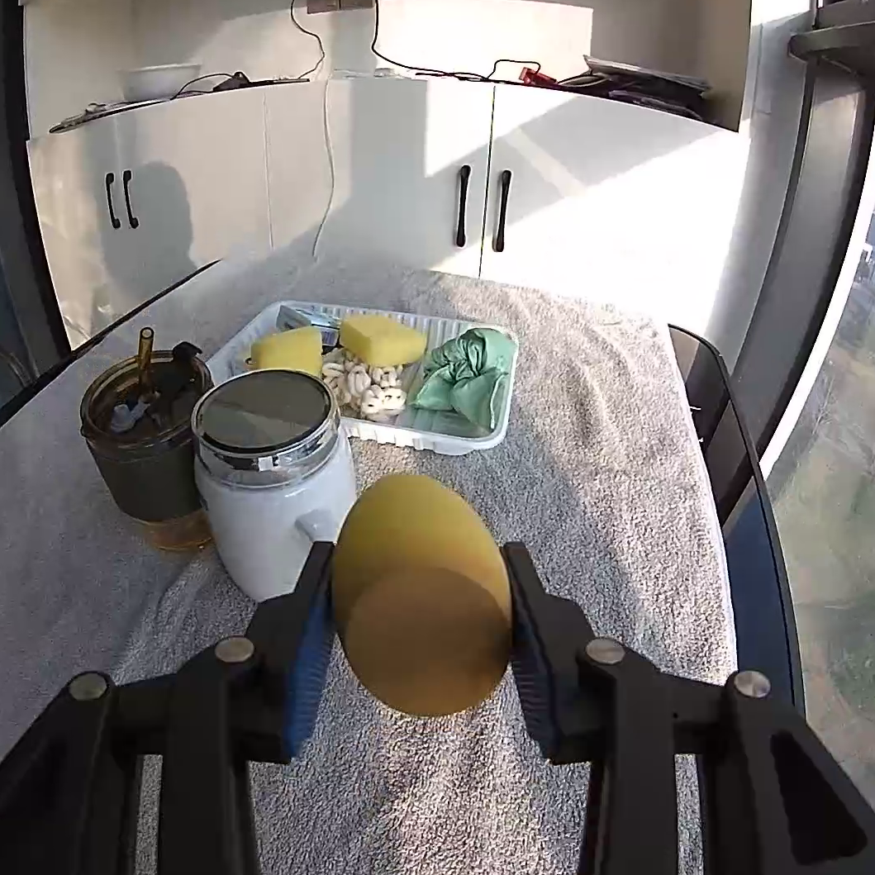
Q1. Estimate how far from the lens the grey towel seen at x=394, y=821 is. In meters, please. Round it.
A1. Roughly 0.19 m.

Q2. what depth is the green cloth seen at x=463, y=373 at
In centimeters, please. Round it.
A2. Roughly 42 cm.

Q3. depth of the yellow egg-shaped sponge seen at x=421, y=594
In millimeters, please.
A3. Roughly 90 mm.

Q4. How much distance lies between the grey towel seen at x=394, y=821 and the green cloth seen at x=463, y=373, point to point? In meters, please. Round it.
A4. Roughly 0.33 m.

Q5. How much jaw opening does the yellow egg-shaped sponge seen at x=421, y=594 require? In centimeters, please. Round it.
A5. Roughly 3 cm.

